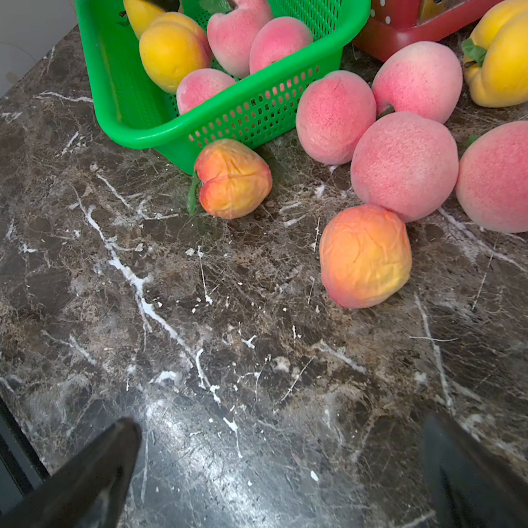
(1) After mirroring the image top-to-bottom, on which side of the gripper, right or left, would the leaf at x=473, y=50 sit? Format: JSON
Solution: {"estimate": "right"}
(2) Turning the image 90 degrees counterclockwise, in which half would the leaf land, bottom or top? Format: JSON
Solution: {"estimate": "top"}
